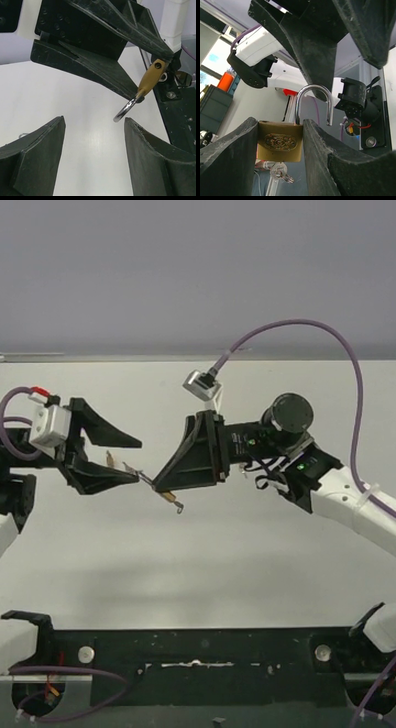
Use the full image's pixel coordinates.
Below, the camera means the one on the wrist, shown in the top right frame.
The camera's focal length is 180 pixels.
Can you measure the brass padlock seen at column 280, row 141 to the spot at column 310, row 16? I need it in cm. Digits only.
12.4

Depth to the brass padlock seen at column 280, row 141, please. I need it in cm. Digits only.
13.2

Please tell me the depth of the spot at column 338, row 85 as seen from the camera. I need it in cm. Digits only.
46.5

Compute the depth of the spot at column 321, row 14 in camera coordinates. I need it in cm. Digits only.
17.4

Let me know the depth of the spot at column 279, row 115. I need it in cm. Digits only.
267.4

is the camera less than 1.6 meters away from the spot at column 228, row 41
no

